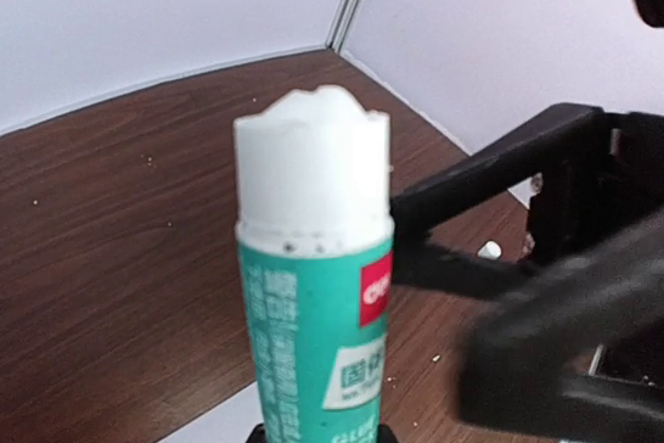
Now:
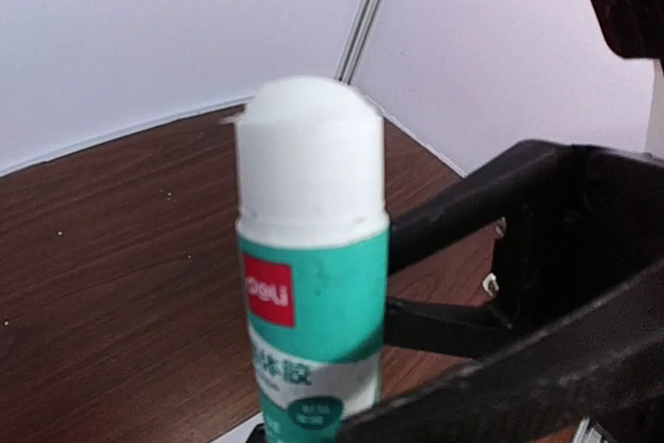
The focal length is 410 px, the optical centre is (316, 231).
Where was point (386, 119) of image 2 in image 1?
[378, 84]
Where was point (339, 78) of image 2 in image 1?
[330, 43]
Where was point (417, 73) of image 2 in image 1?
[411, 38]
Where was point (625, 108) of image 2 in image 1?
[627, 79]
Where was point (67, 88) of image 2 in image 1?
[44, 52]
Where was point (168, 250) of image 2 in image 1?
[147, 217]
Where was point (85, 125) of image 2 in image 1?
[64, 91]
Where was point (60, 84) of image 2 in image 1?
[37, 48]
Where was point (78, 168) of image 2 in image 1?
[56, 135]
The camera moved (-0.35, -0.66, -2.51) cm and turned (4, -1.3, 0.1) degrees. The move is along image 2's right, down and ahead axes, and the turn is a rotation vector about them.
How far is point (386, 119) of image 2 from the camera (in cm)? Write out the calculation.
Same point in image 1: (378, 84)
Lens distortion: too large to triangulate
Depth ~ 76.2 cm
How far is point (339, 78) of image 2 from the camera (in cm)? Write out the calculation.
Same point in image 1: (330, 43)
Lens distortion: too large to triangulate
Depth ~ 86.1 cm
